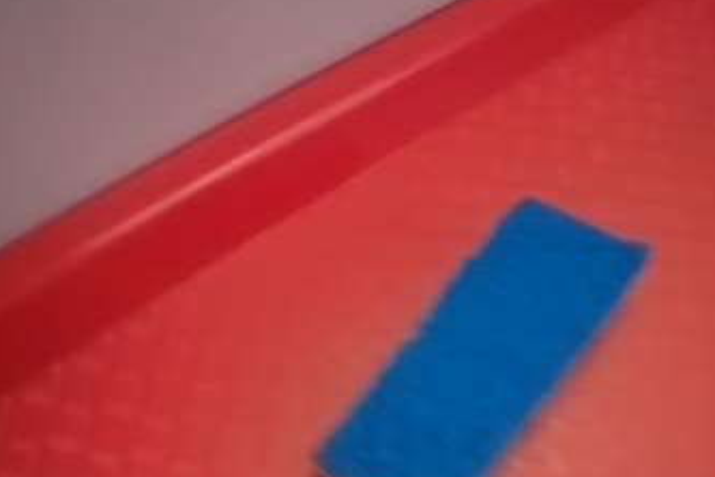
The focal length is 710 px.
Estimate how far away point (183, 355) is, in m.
0.147
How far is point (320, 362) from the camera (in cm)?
15.0
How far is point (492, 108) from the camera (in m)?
0.180
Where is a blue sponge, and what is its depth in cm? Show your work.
Location: (531, 299)
Edges: (430, 317), (540, 403)
Apparent span = √((540 - 430)² + (403 - 317)²) = 140 px
Actual span ≈ 2.9 cm
Depth = focal length × actual span / apparent span = 710 × 2.9 / 140 = 14.7 cm
